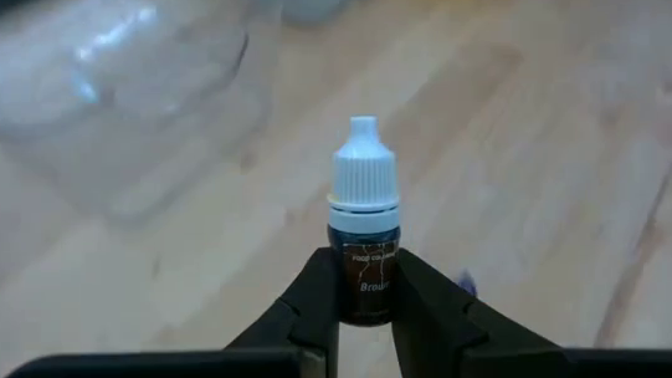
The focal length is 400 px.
Please report the distance between the lens and the spot at pixel column 268, row 178. Answer in mm. Use a full sentence. -> The distance between the lens and the spot at pixel column 268, row 178 is 274 millimeters.
Which is farther out, the spot at pixel column 0, row 113 or the spot at pixel column 86, row 29? Use a full sentence. -> Of the spot at pixel column 0, row 113 and the spot at pixel column 86, row 29, the camera is farther from the spot at pixel column 86, row 29.
camera to the spot at pixel column 65, row 208 distance pls
Answer in mm. Use a full sentence. -> The z-distance from the camera to the spot at pixel column 65, row 208 is 248 millimeters.
